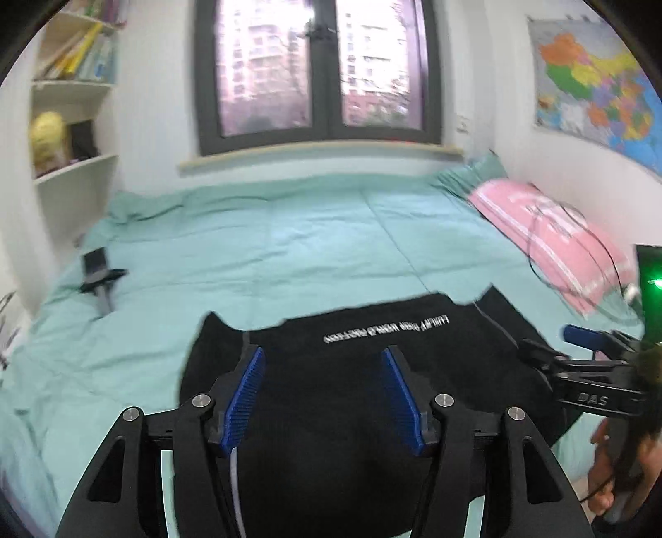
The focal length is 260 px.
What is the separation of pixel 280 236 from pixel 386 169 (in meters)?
0.668

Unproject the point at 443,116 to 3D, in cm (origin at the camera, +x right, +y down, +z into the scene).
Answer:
(62.1, -87.7, 105.0)

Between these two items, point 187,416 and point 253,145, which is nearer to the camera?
point 187,416

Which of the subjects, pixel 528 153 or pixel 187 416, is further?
pixel 528 153

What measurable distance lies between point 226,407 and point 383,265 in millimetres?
581

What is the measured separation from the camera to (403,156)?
3.497 feet

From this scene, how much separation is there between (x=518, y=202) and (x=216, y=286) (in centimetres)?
102.5

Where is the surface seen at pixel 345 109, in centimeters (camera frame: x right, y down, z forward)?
(8.9, -82.2, 101.7)

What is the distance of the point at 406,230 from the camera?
2.525ft

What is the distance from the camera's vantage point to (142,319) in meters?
0.445

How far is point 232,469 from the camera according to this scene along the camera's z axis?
0.581 feet

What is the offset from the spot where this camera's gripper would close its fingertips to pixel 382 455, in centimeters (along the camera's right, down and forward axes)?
(5.0, 12.2, 5.9)

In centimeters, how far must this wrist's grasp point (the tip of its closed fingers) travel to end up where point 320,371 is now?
15.3

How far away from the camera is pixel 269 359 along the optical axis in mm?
299

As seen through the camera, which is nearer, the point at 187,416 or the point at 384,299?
the point at 187,416

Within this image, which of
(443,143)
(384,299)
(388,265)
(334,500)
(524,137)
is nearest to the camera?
(334,500)

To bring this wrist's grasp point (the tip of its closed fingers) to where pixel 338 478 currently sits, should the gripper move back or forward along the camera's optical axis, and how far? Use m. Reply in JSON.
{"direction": "forward", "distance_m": 0.042}

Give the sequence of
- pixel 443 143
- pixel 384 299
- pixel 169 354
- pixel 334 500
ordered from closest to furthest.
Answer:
pixel 334 500 < pixel 169 354 < pixel 384 299 < pixel 443 143

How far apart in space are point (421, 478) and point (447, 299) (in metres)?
0.271

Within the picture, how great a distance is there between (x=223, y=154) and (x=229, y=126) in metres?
0.207

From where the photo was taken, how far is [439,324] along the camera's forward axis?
32.0 centimetres

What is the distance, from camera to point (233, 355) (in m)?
0.316

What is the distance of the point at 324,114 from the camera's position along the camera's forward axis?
1.003 metres

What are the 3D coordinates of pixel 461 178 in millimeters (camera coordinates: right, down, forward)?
(598, -458, 956)

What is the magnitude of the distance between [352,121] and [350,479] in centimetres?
129.3

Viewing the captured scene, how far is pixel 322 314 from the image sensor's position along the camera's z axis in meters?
0.354

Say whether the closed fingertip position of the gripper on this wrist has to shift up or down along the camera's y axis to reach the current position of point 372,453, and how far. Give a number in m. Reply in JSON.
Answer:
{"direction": "down", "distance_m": 0.120}
